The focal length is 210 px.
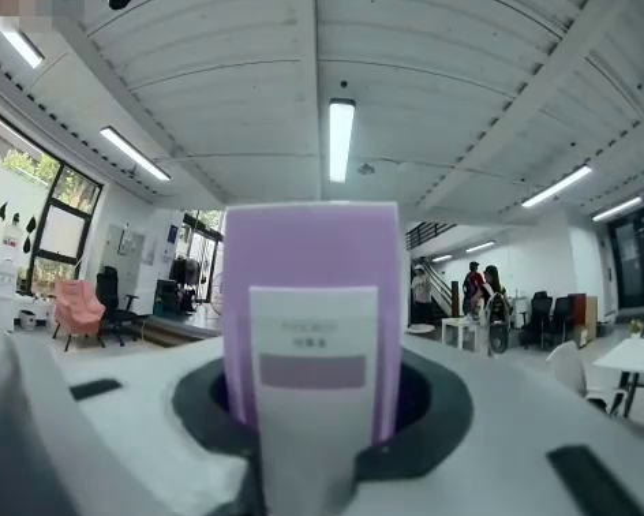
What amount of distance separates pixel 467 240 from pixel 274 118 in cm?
494.5

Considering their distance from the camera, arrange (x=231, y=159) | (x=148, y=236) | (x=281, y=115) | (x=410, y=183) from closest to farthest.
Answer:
(x=281, y=115) → (x=231, y=159) → (x=410, y=183) → (x=148, y=236)

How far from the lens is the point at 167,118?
1.683 m

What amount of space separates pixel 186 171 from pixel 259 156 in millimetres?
1180

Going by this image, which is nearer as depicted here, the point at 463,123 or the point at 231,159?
the point at 463,123

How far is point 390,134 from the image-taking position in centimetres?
192.5

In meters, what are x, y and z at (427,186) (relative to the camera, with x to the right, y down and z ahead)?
(1.713, -1.120, 2.948)

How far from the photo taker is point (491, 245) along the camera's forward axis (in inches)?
169.50

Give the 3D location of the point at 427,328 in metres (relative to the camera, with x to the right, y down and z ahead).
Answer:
(1.609, 1.118, 2.940)

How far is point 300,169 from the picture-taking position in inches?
109.38

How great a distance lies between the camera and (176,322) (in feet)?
11.301

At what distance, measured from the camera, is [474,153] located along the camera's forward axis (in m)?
1.918

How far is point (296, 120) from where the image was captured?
5.983 ft

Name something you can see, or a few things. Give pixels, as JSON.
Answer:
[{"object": "pale label", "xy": [311, 348]}]

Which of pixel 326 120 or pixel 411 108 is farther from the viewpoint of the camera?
pixel 326 120

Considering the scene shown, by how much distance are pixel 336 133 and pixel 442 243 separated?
4444 millimetres

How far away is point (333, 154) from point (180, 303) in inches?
198.36

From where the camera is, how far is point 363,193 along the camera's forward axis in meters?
3.360
